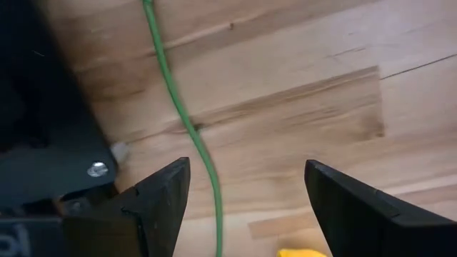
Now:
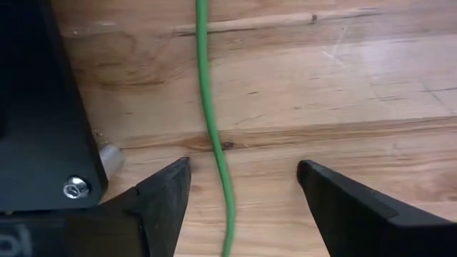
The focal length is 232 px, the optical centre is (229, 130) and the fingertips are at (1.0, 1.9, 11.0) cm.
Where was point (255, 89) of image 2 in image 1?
[207, 80]
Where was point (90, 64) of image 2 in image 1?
[94, 88]
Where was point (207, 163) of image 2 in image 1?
[186, 143]
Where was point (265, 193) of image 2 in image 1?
[236, 157]
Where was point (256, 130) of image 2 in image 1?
[217, 110]
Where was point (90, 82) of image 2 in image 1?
[96, 100]
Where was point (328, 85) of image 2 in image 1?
[257, 67]
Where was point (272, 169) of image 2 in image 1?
[236, 138]
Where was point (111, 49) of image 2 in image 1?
[106, 75]
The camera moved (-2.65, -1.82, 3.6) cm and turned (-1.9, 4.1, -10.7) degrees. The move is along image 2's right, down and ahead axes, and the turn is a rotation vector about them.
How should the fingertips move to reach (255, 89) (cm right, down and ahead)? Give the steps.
Match in image 1: (207, 80)
Lens distortion: small
Without the rotation = (207, 80) rotated by (1.9, -4.1, 10.7) degrees = (201, 67)
Shift in x = 201 - 255 = -54 px
Pixels from centre = 201 - 229 = -28 px
Depth = (focal length * move right - pixels from centre * move ahead) / shift = (232 * (-2.65) - (-28) * 3.6) / (-54) = (-614.8 - (-100.8)) / (-54) = -514 / (-54) = 9.5 cm
Right of the camera = (x - centre x) * depth / focal length = (255 - 229) * 9.5 / 232 = 1.1 cm
Down from the camera = (y - centre y) * depth / focal length = (89 - 130) * 9.5 / 232 = -1.7 cm
From the fingertips = (right, down, depth) - fingertips = (1.1, -1.7, 9.5) - (1.0, 1.9, 11.0) = (0.1, -3.6, -1.5) cm
If I closed now, would that point be between the fingertips? no
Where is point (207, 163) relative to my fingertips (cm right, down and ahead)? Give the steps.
Match in image 1: (186, 143)
Lens distortion: small
Without the rotation = (186, 143) rotated by (1.9, -4.1, 10.7) degrees = (168, 126)
Shift in x = 168 - 207 = -39 px
Pixels from centre = 168 - 229 = -61 px
Depth = (focal length * move right - pixels from centre * move ahead) / shift = (232 * (-2.65) - (-61) * 3.6) / (-39) = (-614.8 - (-219.6)) / (-39) = -395.2 / (-39) = 10.1 cm
Right of the camera = (x - centre x) * depth / focal length = (207 - 229) * 10.1 / 232 = -1.0 cm
Down from the camera = (y - centre y) * depth / focal length = (163 - 130) * 10.1 / 232 = 1.4 cm
From the fingertips = (right, down, depth) - fingertips = (-1.0, 1.4, 10.1) - (1.0, 1.9, 11.0) = (-2.0, -0.5, -0.9) cm
If I closed now, would that point be between the fingertips? yes
